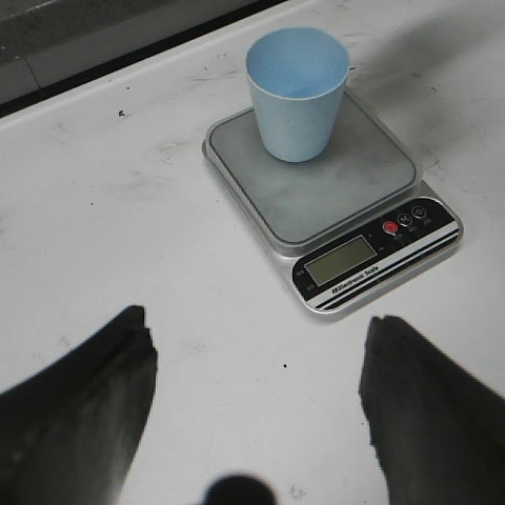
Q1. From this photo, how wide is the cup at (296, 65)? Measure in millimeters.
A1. 64 mm

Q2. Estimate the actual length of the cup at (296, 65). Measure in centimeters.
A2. 10.0 cm

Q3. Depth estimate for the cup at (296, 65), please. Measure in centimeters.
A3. 40.3 cm

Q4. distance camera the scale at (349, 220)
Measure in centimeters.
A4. 39.9 cm

